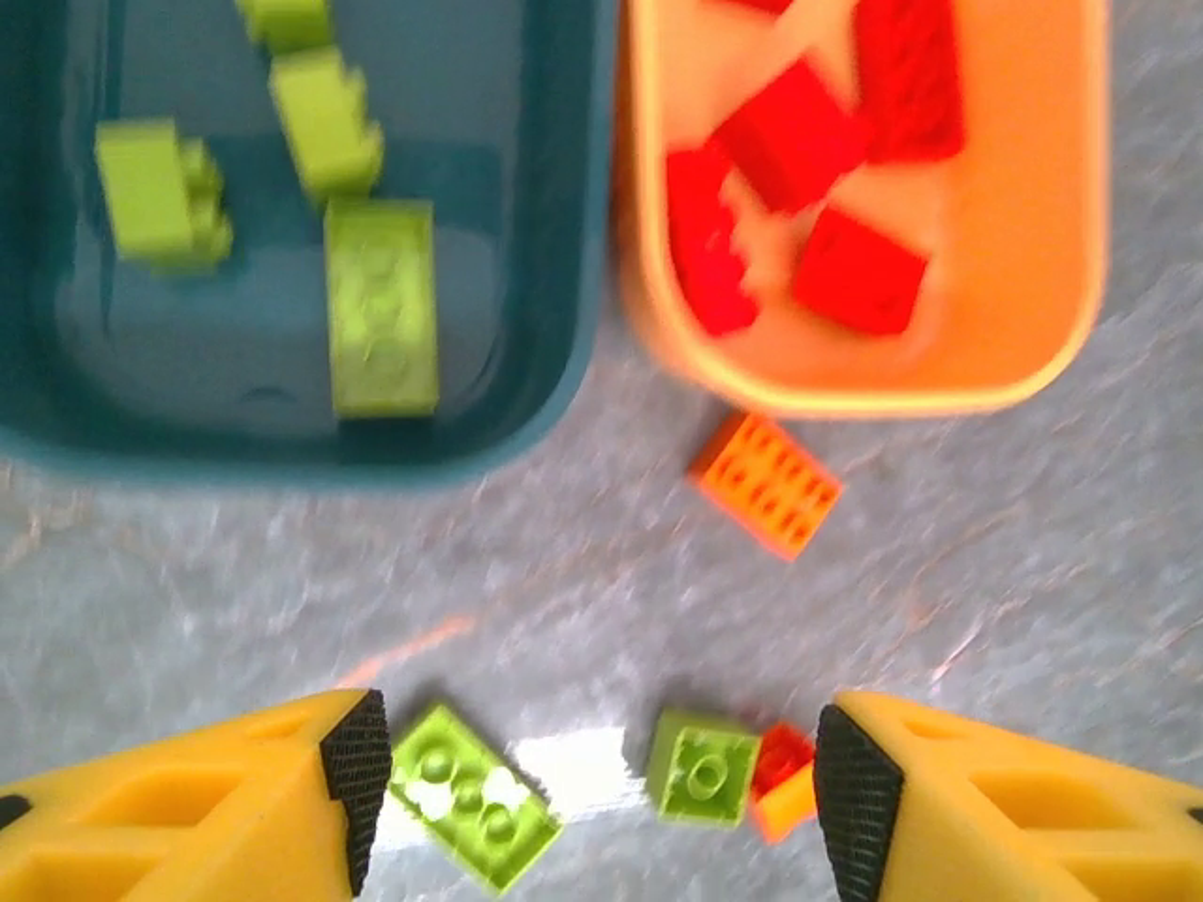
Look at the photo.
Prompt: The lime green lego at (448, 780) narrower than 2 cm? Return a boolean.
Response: False

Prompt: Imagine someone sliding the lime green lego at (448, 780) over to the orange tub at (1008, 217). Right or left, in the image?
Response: right

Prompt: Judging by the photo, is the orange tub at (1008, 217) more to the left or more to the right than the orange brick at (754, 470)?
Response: right

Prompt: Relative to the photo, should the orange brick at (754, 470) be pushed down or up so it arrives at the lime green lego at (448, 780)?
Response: down

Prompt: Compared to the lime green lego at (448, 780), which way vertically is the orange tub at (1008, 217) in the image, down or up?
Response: up

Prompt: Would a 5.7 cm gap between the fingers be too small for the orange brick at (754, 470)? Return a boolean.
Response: False

